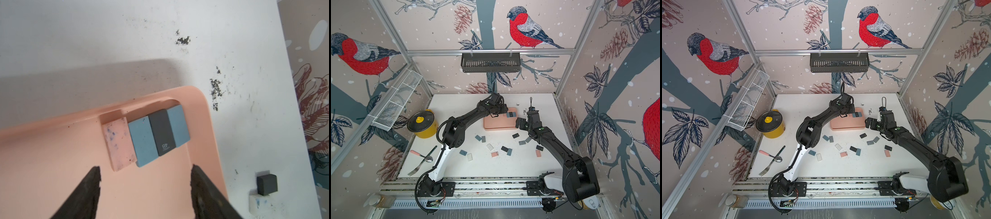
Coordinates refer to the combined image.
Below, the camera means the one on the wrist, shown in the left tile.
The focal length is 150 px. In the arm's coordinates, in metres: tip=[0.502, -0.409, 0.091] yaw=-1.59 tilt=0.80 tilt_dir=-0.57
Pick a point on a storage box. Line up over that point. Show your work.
Storage box: at (23, 165)
Spot straight below the gripper: (115, 153)
Offset right in the picture: about -0.073 m
Offset up in the picture: about -0.003 m
Picture right, in the arm's axes = (cos(yaw), sin(yaw)) = (cos(-1.59), sin(-1.59)) = (-0.019, -1.000)
Picture up, in the arm's axes = (-sin(yaw), cos(yaw)) = (1.000, -0.019)
Move = offset right * picture right + offset up * picture up = -0.073 * (-0.019, -1.000) + (-0.003) * (1.000, -0.019) = (-0.002, 0.073) m
New position = tip + move = (0.502, -0.409) + (-0.002, 0.073) = (0.500, -0.336) m
Length of the move = sqrt((-0.002)^2 + 0.073^2) = 0.073 m
Already lined up (within 0.02 m)? 0.073 >= 0.02, so no
